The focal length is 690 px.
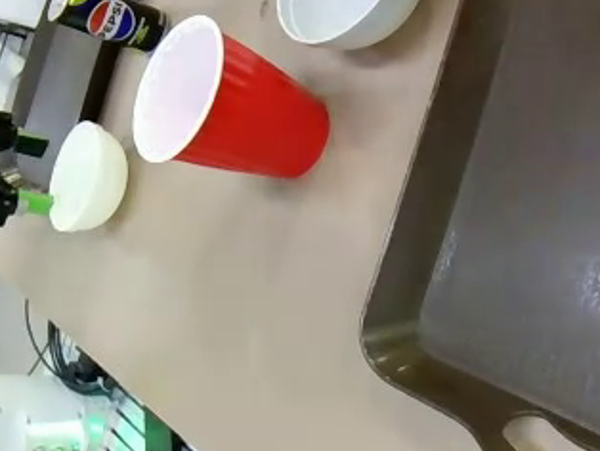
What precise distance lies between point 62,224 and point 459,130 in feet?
1.548

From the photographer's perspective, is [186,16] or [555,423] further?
[186,16]

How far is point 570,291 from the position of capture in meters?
0.320

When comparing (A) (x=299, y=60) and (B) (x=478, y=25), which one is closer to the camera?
(B) (x=478, y=25)

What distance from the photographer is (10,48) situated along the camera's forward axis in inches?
142.30

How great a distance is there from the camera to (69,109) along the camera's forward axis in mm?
811

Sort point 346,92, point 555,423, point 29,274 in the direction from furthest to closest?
1. point 29,274
2. point 346,92
3. point 555,423

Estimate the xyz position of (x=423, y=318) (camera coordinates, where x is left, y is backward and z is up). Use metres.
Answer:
(-0.069, -0.383, -0.051)

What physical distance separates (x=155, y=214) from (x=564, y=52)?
1.322 ft

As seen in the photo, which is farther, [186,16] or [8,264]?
[8,264]

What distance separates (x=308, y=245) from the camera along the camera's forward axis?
46.8 cm

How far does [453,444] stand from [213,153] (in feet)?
0.730

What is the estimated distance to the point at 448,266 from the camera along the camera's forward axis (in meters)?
0.378

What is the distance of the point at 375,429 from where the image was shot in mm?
390

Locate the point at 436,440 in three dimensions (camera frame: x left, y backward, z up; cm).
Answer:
(-7.5, -35.8, -11.5)

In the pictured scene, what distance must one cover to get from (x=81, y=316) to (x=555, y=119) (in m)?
0.538

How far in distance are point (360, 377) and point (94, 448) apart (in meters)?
0.628

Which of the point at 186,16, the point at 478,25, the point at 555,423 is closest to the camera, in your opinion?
the point at 555,423

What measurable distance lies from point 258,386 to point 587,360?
243 mm

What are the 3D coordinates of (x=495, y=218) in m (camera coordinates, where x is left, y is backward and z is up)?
(-0.104, -0.361, 0.005)

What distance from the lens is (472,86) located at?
1.247ft

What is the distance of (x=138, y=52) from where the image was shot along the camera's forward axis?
736mm

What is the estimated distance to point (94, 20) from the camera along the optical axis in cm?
64.0
